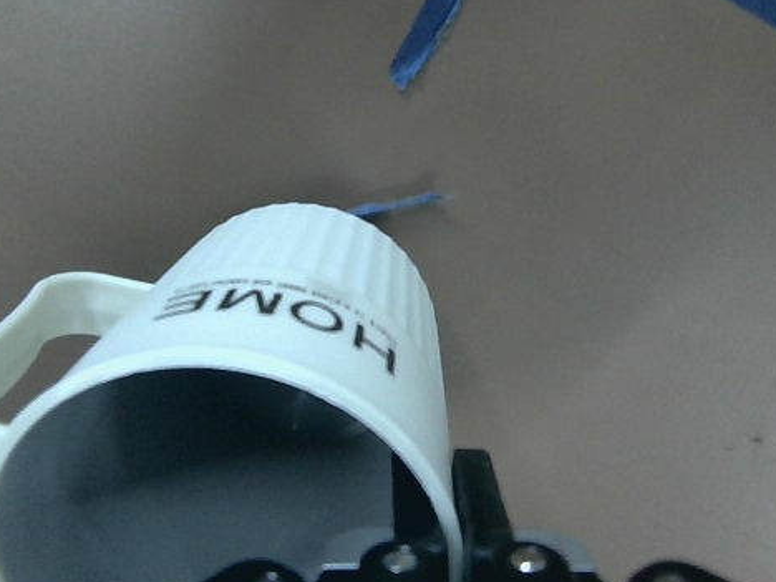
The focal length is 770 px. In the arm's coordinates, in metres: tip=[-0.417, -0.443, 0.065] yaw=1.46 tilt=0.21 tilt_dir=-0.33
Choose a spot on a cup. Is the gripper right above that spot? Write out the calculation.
Cup: pixel (232, 423)
Going straight down, the gripper lands at: (432, 334)
Error right in the picture: about -0.056 m
Error up in the picture: about -0.013 m
Picture right, in the arm's axes = (cos(yaw), sin(yaw)) = (cos(1.46), sin(1.46)) = (0.111, 0.994)
Picture up, in the arm's axes = (-sin(yaw), cos(yaw)) = (-0.994, 0.111)
Move = error right * picture right + error up * picture up = -0.056 * (0.111, 0.994) + (-0.013) * (-0.994, 0.111) = (0.007, -0.057) m
Target = tip + move = (-0.417, -0.443) + (0.007, -0.057) = (-0.410, -0.500) m
Distance to move = sqrt(0.007^2 + (-0.057)^2) = 0.057 m
Lined up (within 0.02 m)? 0.057 >= 0.02, so no
